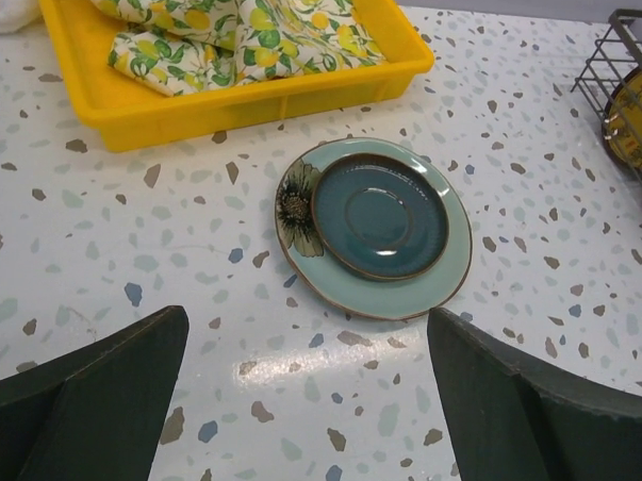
Euclidean the surface at x=122, y=425–the surface at x=381, y=277 (millimetres) ... 290
distance between the surface at x=245, y=381 and the surface at x=46, y=471 (millimetres) ... 260
the surface at x=245, y=381 distance from viewpoint (millimetres) ... 324
depth gap the surface at x=122, y=425 vs the surface at x=46, y=471 (millimetres) ... 27
